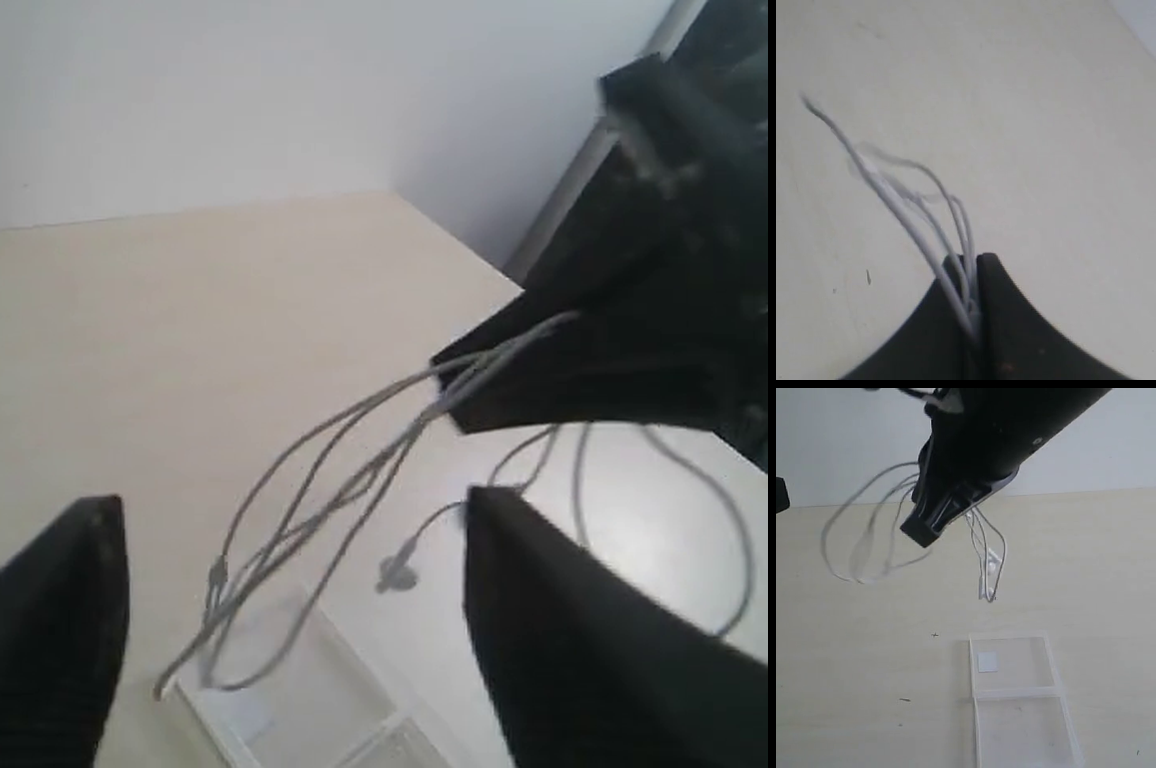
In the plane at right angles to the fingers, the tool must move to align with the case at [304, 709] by 0.9 centimetres right and 27.5 centimetres down.
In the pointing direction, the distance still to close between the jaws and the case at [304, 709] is 24.5 centimetres.
